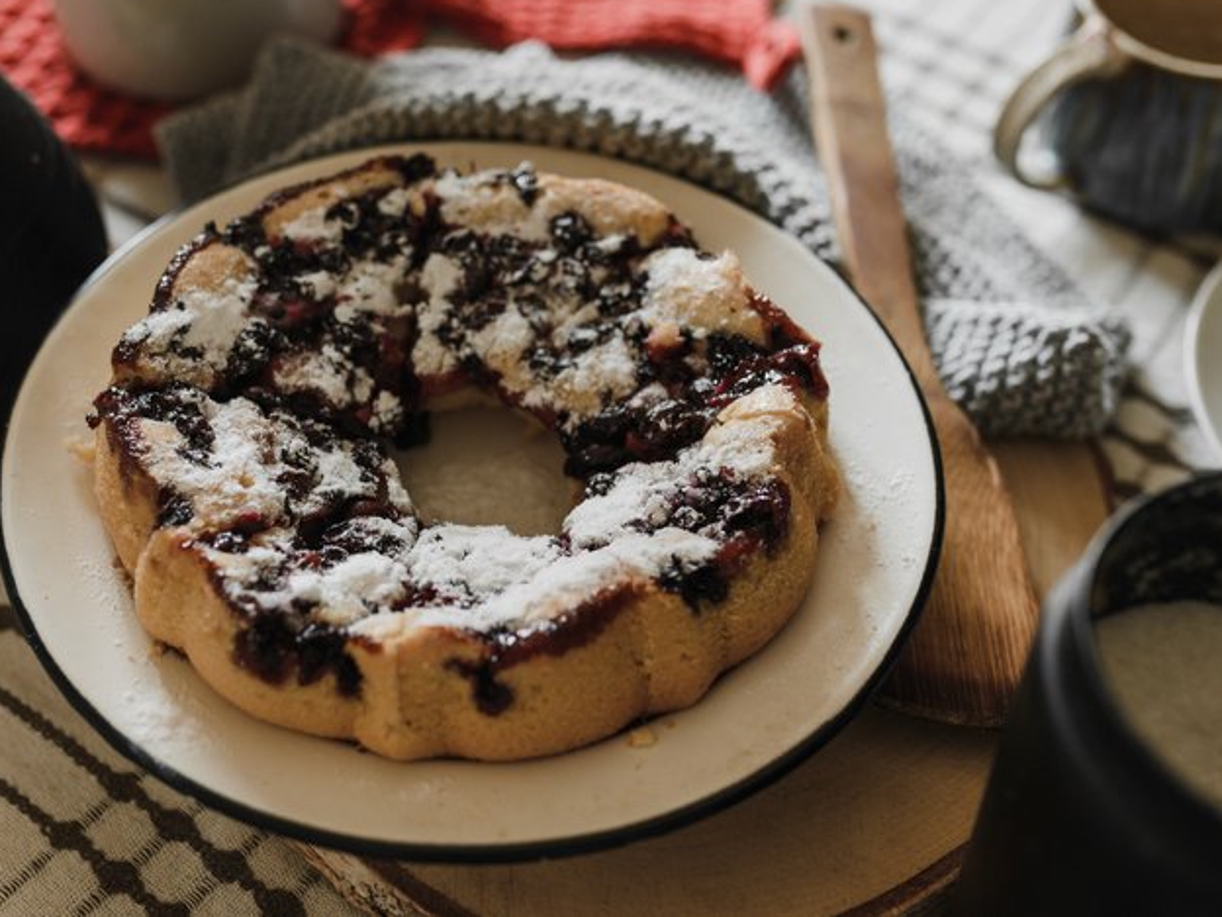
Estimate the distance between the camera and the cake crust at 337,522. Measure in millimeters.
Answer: 644mm
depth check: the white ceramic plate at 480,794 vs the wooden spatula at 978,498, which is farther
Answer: The wooden spatula
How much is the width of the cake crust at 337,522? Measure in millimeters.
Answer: 212mm
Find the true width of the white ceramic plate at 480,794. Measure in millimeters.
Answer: 252mm
